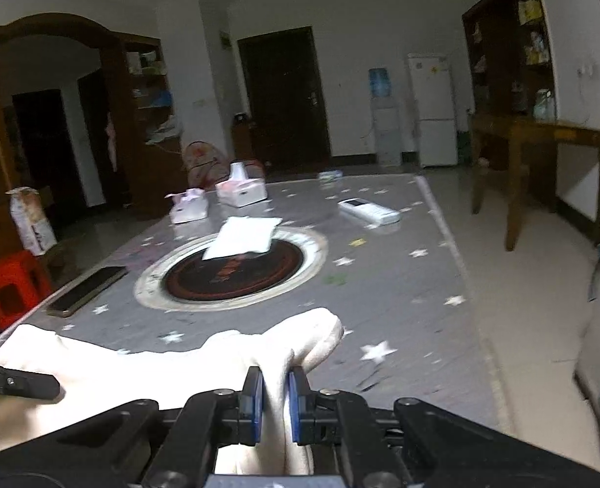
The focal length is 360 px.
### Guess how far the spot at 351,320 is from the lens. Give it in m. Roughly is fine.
0.4

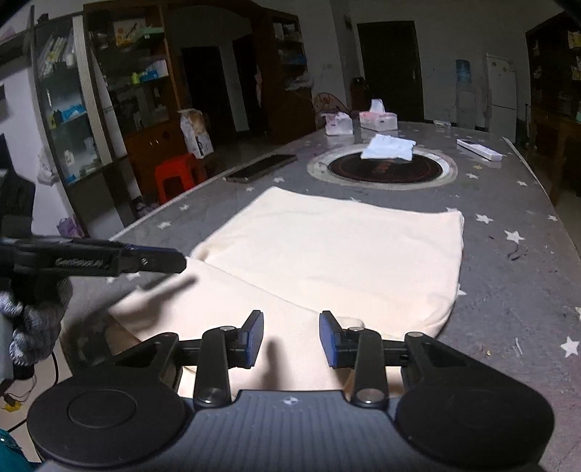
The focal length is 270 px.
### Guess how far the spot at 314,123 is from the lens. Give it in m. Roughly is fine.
3.9

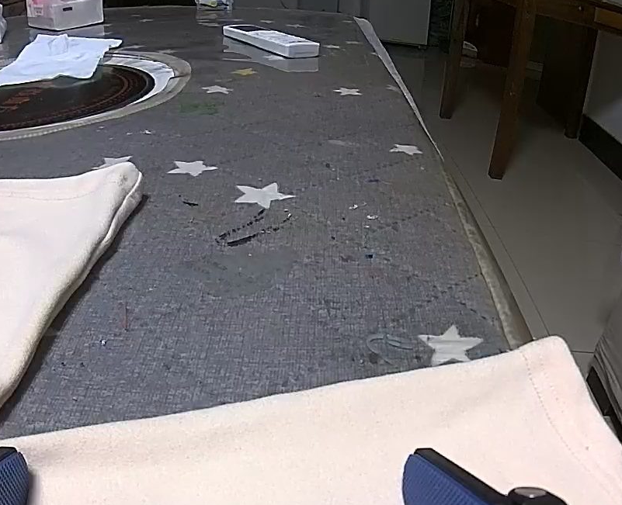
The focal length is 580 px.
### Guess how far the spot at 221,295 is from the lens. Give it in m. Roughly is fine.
0.2

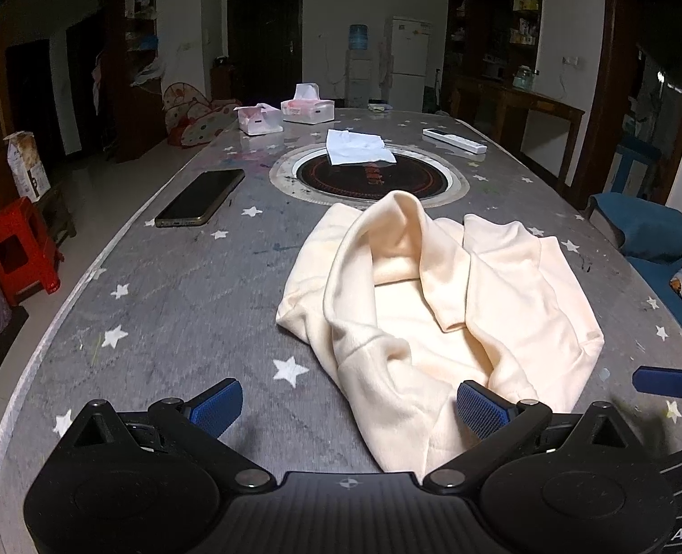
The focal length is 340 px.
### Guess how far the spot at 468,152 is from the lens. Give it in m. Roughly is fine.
0.6

